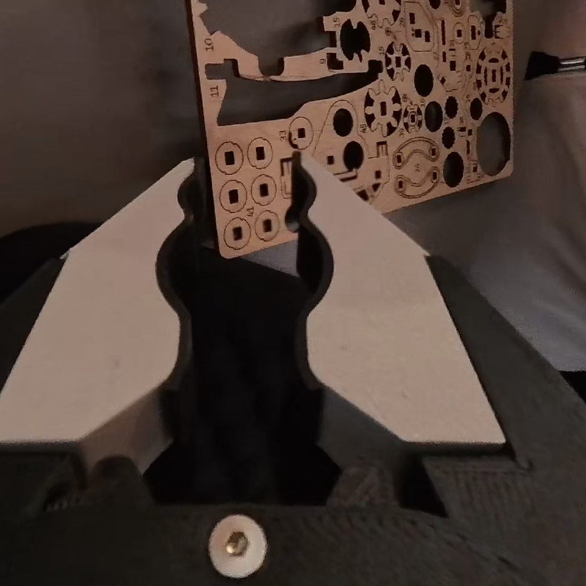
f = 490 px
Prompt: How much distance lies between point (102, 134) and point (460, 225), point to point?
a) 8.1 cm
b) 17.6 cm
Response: b

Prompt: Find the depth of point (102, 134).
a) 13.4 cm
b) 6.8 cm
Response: a

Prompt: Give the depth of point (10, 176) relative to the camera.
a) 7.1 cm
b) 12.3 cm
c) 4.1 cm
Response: b

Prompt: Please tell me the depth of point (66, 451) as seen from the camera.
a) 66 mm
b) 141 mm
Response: a

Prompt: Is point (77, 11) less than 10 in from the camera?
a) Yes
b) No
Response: a

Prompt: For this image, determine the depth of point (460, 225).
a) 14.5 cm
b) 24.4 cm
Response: b

